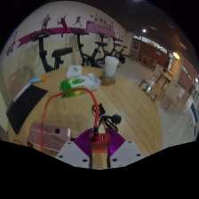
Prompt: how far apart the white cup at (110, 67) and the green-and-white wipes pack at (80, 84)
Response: roughly 21 cm

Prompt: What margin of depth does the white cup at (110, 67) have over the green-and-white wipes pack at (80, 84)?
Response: The gap is 7 cm.

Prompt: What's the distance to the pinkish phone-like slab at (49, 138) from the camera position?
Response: Approximately 17 cm.

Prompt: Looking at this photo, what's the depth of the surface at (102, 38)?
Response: The camera is 231 cm from the surface at (102, 38).

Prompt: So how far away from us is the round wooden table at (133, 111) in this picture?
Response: The depth is 34 cm.

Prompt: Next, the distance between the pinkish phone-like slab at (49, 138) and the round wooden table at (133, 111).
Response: 36 cm

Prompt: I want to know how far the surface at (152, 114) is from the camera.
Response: About 34 cm.

